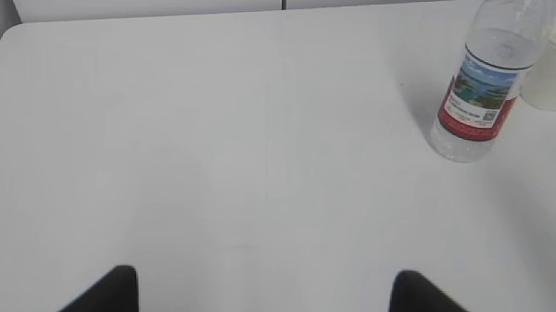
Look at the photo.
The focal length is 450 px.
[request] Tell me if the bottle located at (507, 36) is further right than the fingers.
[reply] yes
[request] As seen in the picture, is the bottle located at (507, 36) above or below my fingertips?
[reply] above
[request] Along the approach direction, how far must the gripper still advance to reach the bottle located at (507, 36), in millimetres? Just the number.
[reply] 291
